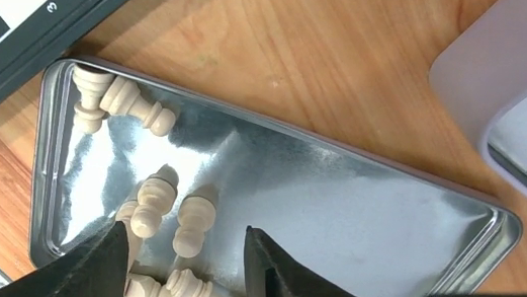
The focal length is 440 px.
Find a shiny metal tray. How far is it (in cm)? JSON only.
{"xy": [397, 233], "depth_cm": 18.7}
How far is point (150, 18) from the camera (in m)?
0.159
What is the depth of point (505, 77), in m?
0.110
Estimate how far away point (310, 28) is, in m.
0.151
